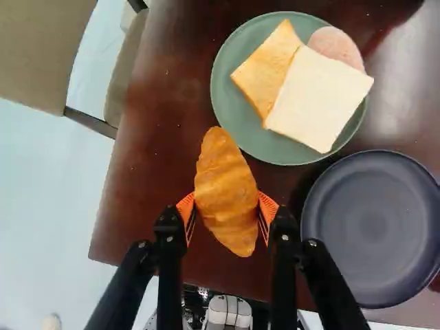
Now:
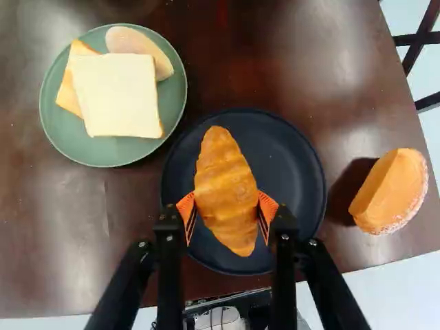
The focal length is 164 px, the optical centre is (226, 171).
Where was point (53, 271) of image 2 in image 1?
hidden
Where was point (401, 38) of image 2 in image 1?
out of view
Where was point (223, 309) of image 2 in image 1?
[237, 299]
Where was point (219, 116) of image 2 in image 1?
[382, 155]
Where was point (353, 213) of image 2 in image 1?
out of view
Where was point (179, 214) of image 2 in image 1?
on the gripper
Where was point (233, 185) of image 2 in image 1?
moved
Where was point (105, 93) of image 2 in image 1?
[308, 96]
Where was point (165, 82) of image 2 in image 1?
hidden
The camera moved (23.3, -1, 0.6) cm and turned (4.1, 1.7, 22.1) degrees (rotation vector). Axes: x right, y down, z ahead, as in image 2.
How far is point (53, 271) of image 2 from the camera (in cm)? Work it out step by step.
Match in image 1: hidden, so can't triangulate
Depth ≈ 26.0 cm
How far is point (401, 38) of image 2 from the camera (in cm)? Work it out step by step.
Match in image 1: out of view, so can't triangulate
Depth ≈ 39.7 cm
